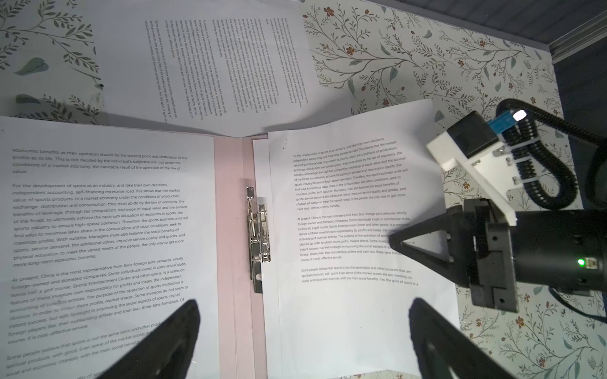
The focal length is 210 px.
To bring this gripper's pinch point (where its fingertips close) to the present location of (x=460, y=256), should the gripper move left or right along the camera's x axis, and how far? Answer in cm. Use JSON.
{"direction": "right", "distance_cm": 14.3}

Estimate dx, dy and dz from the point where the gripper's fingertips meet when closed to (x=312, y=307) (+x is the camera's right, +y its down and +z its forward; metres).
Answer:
(0.013, 0.099, 0.194)

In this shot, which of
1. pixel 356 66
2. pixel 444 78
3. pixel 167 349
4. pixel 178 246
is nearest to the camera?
pixel 167 349

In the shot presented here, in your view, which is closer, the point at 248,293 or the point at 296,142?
the point at 248,293

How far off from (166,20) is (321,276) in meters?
0.403

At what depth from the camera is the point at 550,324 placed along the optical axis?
16.07 inches

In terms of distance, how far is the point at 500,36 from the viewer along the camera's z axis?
49.9 cm

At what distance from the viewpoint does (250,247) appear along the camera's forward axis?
0.286 metres

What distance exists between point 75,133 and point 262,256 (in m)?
0.251

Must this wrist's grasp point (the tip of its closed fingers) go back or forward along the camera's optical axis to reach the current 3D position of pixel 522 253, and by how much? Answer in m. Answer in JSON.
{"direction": "forward", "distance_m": 0.073}

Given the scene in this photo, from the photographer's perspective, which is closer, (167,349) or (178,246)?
(167,349)

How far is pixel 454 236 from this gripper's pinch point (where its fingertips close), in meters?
0.172

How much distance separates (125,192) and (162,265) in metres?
0.092

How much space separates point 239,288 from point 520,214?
30.1 cm

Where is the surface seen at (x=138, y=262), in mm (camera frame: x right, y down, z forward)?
(-195, 81, 252)

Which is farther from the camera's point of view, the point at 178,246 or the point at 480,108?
the point at 480,108

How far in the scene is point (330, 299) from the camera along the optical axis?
0.945 feet

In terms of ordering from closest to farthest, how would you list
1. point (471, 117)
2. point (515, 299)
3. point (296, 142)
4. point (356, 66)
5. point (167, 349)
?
point (167, 349) → point (515, 299) → point (471, 117) → point (296, 142) → point (356, 66)

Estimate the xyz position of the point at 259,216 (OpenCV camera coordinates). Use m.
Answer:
(-0.061, 0.035, 0.295)

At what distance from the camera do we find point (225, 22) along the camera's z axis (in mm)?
327

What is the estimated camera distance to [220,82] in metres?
0.311

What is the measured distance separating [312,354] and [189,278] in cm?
18.7

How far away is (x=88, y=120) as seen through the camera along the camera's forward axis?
0.263 meters

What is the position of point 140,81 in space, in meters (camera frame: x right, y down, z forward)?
(-0.218, -0.135, 0.284)

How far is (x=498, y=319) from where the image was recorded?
37.9 cm

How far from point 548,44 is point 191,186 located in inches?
36.80

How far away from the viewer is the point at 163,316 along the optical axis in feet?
0.823
